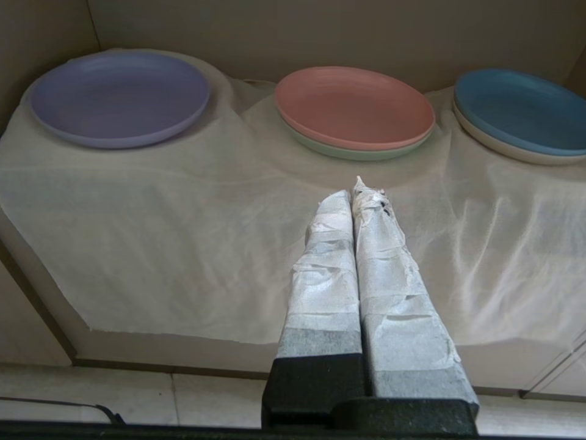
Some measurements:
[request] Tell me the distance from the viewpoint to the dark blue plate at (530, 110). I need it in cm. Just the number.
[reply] 51.4
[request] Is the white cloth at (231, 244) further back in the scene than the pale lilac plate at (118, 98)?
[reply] nope
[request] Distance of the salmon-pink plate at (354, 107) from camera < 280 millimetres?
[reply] nope
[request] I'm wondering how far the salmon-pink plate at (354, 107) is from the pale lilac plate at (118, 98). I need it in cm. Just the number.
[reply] 29.6
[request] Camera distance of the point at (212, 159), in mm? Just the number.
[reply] 434
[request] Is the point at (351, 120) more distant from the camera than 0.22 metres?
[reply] yep
